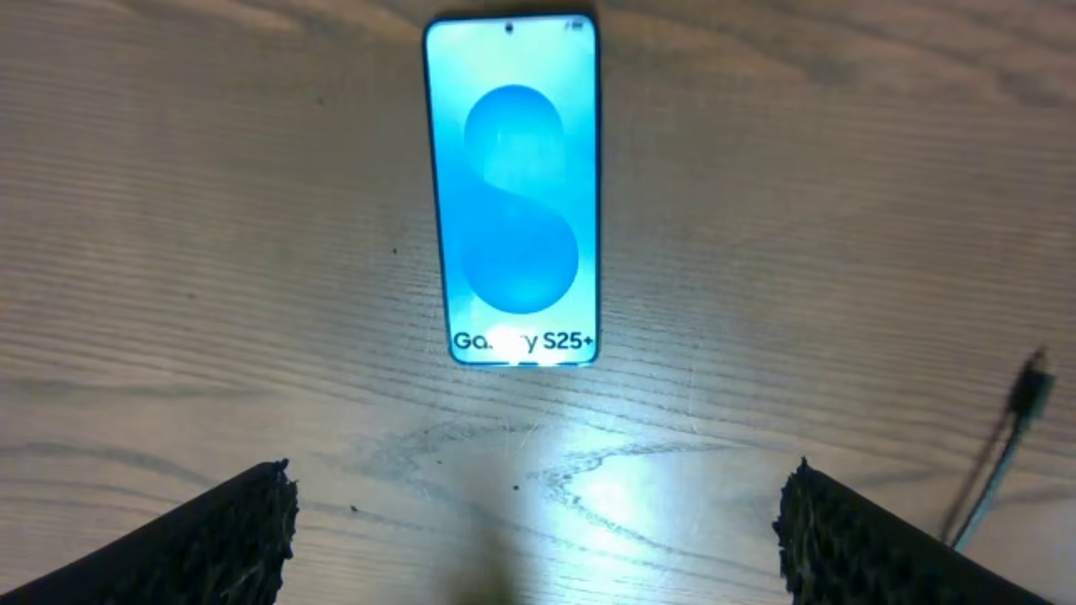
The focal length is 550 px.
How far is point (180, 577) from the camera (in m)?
0.067
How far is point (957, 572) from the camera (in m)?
0.060
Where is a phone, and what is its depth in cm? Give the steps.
Location: (513, 101)
Opposite edges: (436, 192), (599, 188)
Size in pixels = √((599 − 436)² + (192 − 188)²) = 163 px
Physical size ≈ 7.3 cm
Depth = focal length × physical size ÷ size in pixels = 550 × 7.3 ÷ 163 = 24.6 cm
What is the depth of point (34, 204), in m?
0.269
